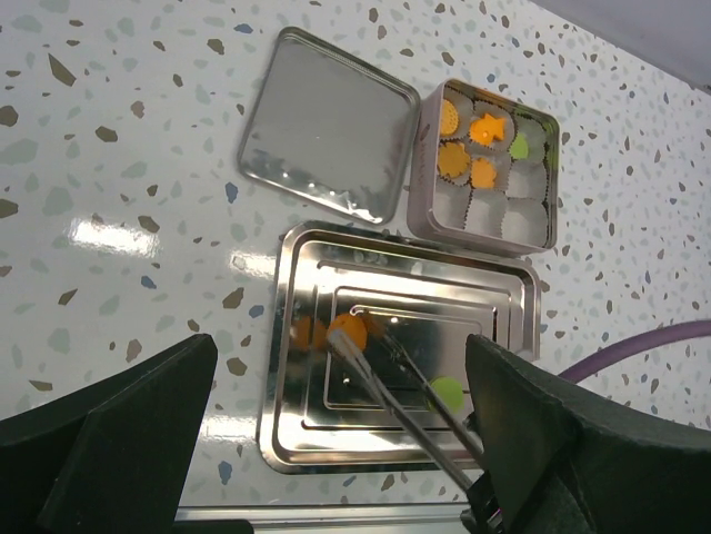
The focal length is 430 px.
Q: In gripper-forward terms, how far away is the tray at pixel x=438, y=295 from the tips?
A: 9.6 inches.
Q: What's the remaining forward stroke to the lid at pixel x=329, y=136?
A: 14.2 inches.
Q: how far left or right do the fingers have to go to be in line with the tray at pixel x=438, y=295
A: Right by 4.0 inches.
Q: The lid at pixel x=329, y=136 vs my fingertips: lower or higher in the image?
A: Higher.
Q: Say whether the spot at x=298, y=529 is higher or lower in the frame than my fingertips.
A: Lower.
